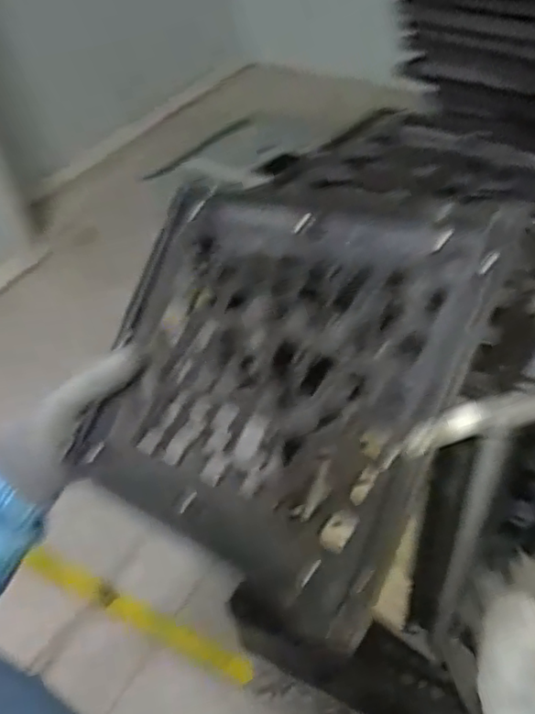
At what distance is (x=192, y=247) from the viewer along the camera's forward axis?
47.4cm

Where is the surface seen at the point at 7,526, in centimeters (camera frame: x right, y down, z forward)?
(-17.9, 12.0, 44.0)

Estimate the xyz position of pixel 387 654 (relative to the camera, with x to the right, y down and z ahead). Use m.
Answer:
(0.200, 0.497, 0.968)

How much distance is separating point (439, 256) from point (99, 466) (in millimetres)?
273

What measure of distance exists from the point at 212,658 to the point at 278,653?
156 millimetres

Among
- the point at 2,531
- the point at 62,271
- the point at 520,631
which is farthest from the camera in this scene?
the point at 62,271

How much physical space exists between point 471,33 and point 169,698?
112.3cm

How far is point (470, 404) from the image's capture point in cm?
29.3

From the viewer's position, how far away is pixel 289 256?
0.404 m

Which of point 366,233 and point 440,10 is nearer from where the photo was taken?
point 366,233

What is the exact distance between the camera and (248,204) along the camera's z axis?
0.449m

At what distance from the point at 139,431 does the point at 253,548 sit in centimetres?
14.1

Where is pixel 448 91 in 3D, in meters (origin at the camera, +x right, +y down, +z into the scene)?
(0.244, -0.348, 0.846)

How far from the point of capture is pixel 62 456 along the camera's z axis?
465 mm

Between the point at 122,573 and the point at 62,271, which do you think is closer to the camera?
the point at 122,573

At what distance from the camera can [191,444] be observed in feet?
1.345

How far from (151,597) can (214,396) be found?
2.879 ft

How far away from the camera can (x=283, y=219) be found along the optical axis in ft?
1.388

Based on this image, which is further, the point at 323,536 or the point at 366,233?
the point at 366,233

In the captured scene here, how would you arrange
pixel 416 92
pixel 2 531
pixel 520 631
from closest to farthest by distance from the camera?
pixel 520 631 → pixel 2 531 → pixel 416 92

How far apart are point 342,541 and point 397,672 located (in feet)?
2.628

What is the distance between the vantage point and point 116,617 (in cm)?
115.0

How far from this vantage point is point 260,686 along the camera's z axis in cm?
102.9
